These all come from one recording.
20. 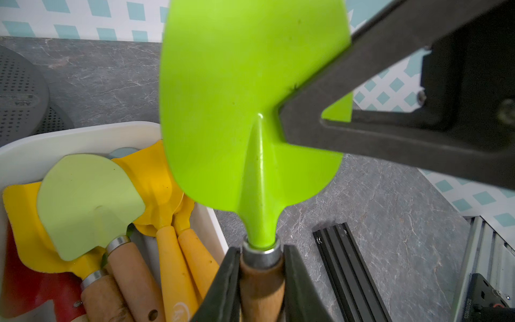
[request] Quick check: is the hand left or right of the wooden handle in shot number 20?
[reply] right
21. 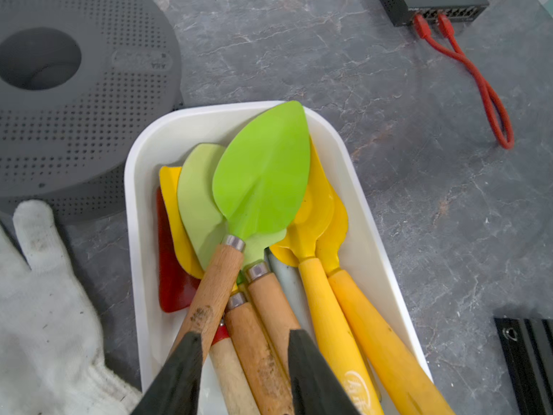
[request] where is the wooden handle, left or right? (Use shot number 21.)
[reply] right
